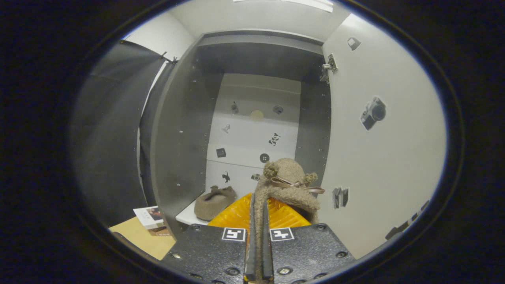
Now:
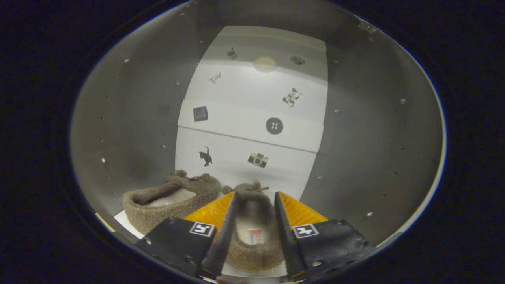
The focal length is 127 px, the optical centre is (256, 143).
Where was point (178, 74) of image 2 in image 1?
[203, 128]
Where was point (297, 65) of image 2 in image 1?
[278, 114]
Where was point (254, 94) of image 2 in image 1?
[251, 140]
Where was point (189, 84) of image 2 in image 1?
[210, 132]
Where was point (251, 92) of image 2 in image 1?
[249, 138]
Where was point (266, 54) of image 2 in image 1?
[257, 108]
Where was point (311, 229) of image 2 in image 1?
on the gripper
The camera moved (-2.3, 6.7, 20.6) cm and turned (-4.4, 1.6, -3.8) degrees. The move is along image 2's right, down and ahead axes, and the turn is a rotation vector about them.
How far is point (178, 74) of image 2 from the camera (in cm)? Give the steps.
In image 1: (203, 128)
Lens distortion: too large to triangulate
Estimated depth ≈ 18.8 cm
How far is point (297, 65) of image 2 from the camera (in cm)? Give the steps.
In image 1: (278, 114)
Lens distortion: too large to triangulate
Estimated depth ≈ 23.4 cm
